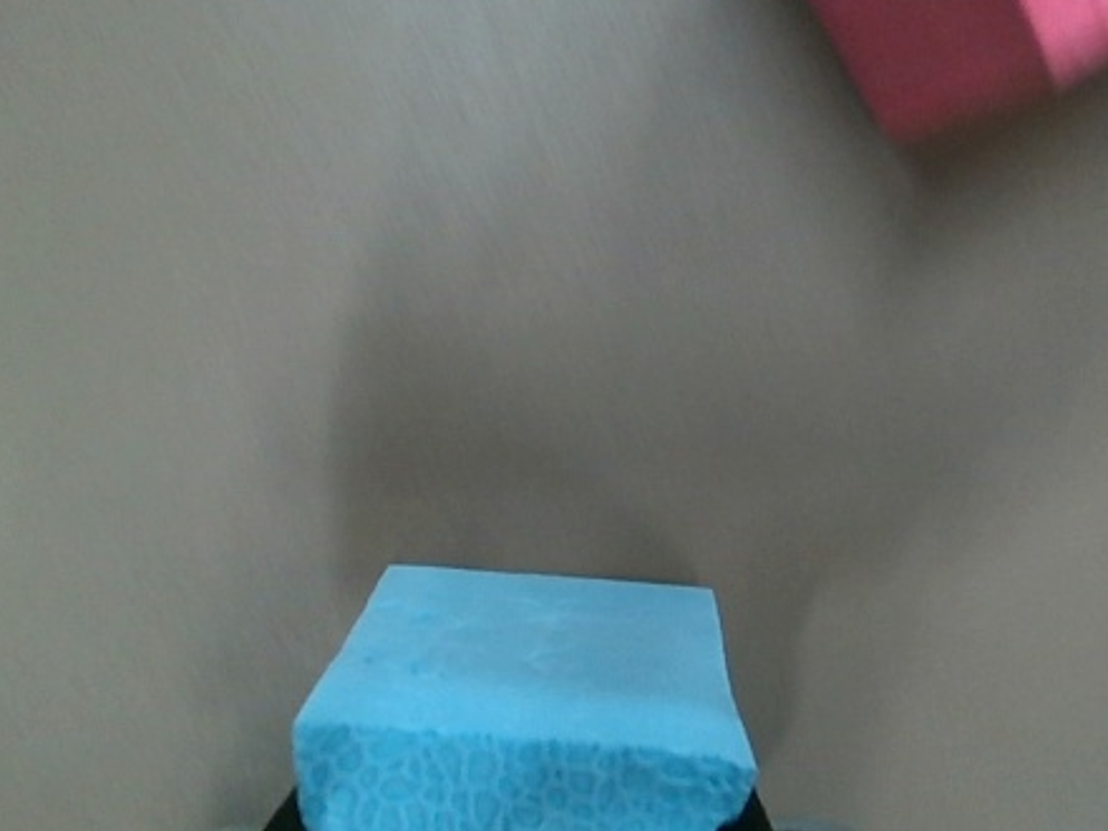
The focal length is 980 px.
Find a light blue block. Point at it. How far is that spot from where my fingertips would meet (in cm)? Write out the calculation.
Where the fingertips would meet: pixel (531, 766), depth ≈ 16.4 cm
Light blue block: pixel (525, 754), depth ≈ 11.8 cm
Ahead = object depth - fingertip depth = 11.8 - 16.4 = -4.6 cm
Right of the fingertips ≈ 0.2 cm
Down from the fingertips ≈ -1.8 cm
Total distance = sqrt(ahead^2 + right^2 + down^2) = sqrt((-4.6)^2 + 0.2^2 + (-1.8)^2) = 4.9 cm
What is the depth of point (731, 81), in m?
0.164
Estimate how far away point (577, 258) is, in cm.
16.9
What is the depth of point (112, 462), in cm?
17.3
